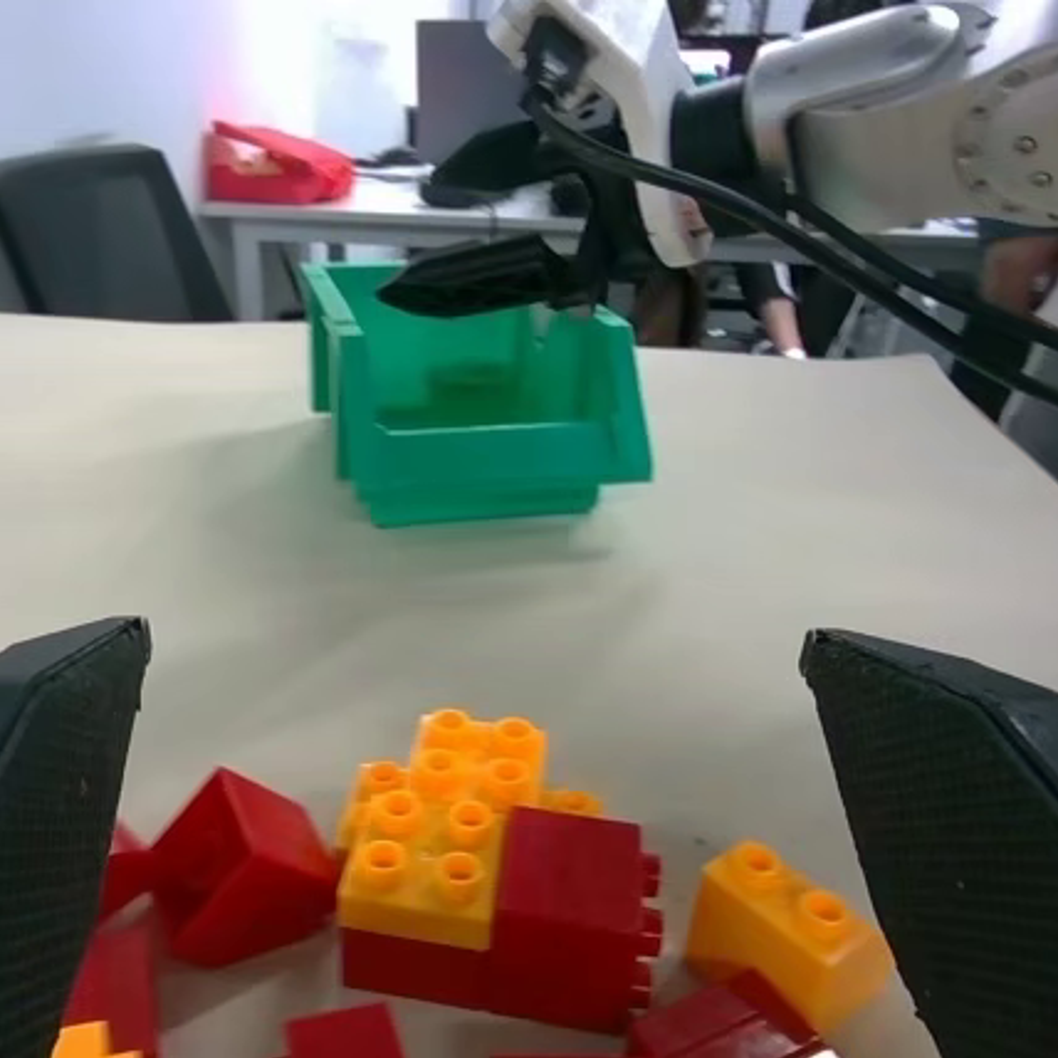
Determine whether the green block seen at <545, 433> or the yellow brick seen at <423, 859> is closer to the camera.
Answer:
The yellow brick
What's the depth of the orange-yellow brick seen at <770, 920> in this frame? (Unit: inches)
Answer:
8 inches
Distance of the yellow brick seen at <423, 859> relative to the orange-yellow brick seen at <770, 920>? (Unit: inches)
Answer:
3 inches
